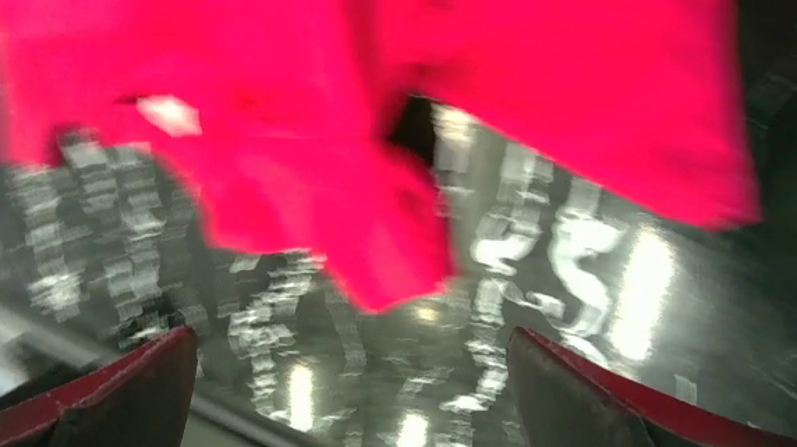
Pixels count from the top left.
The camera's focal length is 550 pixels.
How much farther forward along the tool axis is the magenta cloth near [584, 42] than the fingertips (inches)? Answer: 6 inches
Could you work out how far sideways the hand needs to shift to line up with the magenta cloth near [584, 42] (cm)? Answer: right by 10 centimeters
